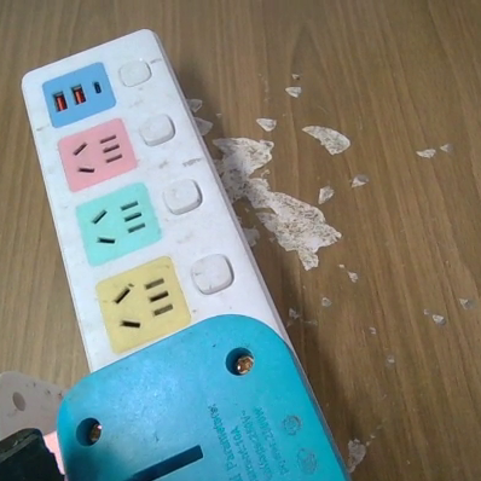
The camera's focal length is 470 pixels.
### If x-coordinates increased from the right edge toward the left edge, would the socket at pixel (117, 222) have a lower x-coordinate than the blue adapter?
no

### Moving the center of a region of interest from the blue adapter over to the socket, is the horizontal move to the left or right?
left

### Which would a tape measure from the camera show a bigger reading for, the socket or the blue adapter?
the socket

